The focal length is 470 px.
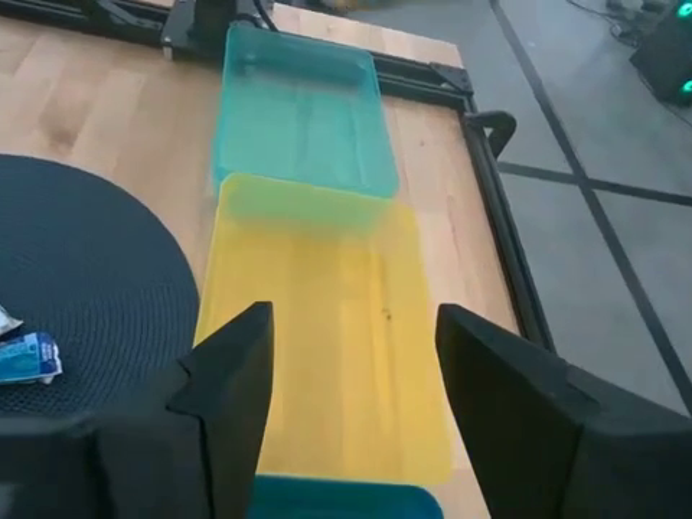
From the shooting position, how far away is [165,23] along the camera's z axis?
601 mm

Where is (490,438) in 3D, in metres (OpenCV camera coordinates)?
(0.024, 0.030, 0.081)

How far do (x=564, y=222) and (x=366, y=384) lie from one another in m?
1.90

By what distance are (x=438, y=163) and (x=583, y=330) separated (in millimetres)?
1361

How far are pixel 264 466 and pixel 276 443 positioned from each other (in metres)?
0.02

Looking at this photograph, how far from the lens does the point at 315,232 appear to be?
48.9cm

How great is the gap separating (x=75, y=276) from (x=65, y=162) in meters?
0.14

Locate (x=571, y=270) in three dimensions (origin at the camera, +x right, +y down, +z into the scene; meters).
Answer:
(0.877, 0.042, 1.890)

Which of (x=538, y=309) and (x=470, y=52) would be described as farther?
(x=470, y=52)

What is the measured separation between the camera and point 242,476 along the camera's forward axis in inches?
3.06

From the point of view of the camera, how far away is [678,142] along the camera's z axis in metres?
2.81

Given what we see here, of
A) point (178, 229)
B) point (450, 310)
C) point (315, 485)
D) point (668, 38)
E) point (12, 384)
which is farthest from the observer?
point (668, 38)

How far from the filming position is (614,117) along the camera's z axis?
9.107 feet

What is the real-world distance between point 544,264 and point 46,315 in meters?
1.81

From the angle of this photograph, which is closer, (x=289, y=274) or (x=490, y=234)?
(x=289, y=274)

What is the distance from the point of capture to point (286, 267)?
1.504ft

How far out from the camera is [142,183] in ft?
1.54

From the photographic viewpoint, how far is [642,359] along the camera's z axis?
5.635 ft

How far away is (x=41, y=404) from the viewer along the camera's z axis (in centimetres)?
32.2

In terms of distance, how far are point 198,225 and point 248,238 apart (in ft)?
0.17

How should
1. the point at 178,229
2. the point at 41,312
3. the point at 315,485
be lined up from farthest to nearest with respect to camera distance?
the point at 178,229
the point at 41,312
the point at 315,485

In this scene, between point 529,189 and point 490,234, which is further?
point 529,189

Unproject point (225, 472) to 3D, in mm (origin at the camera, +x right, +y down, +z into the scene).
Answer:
(-18, 32, 69)
